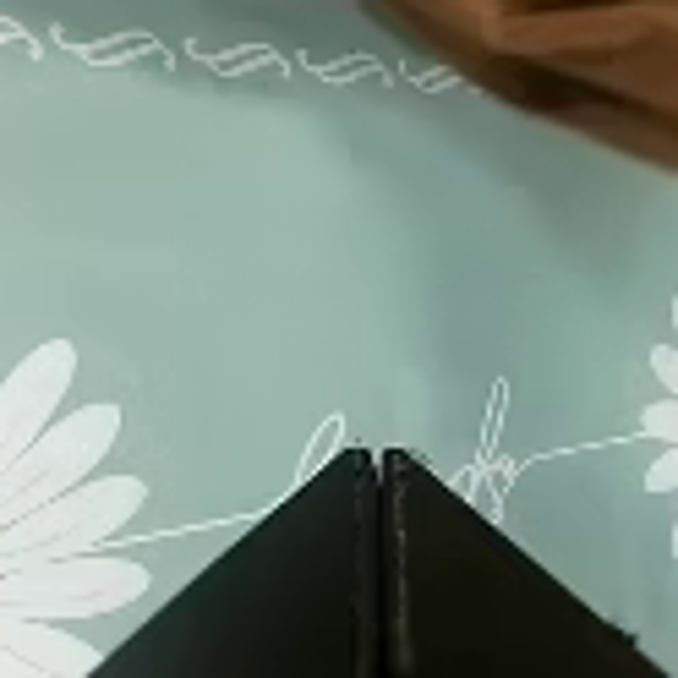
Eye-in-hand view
- Please give distance of the spot at pixel (172, 226) from the spot at pixel (675, 369). [centimetres] Round it. Spell it out.
- twenty centimetres
- Please give distance of the spot at pixel (319, 73) from the spot at pixel (265, 380). [centimetres] Round it. Spell it out.
- eight centimetres
- Please give distance of the spot at pixel (133, 494) from the spot at pixel (199, 259). [centimetres] Round it. Spell it out.
- six centimetres
- Can you tell how far the spot at pixel (369, 123) is from the camera in centimetres? Round it. Spell it out.
- thirty-five centimetres
